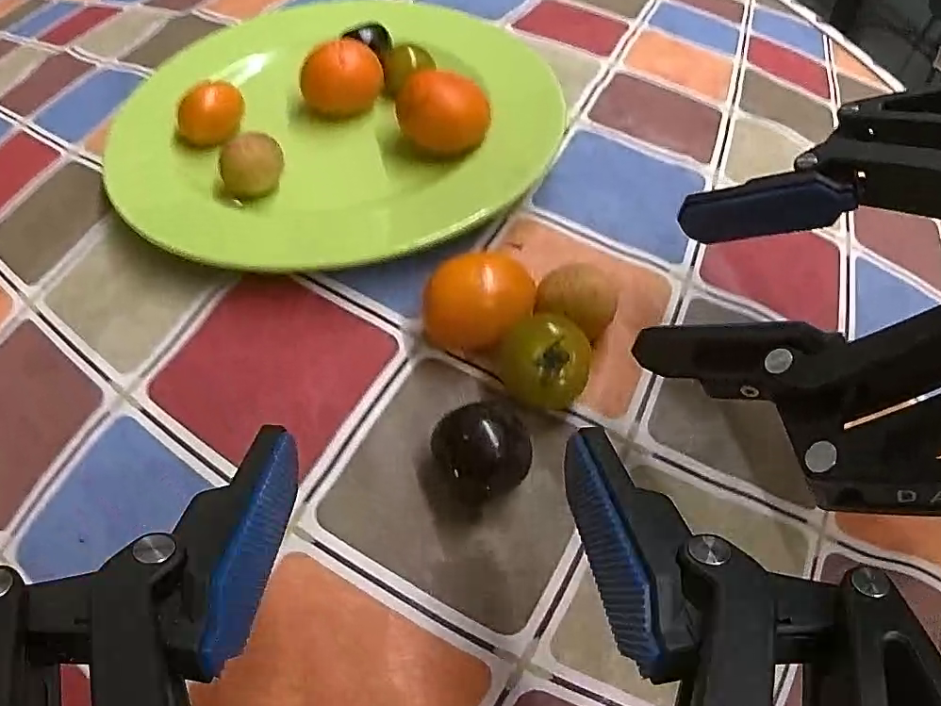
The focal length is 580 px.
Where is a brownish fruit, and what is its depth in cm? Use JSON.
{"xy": [576, 290], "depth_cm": 18.4}
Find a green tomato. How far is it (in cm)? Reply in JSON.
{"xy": [544, 354], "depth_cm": 16.6}
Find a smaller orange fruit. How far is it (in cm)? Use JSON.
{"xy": [209, 116], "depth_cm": 24.5}
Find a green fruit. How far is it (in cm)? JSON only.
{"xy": [392, 60], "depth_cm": 26.9}
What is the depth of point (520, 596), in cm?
14.3
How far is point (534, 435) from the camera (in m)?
0.17
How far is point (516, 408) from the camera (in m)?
0.18
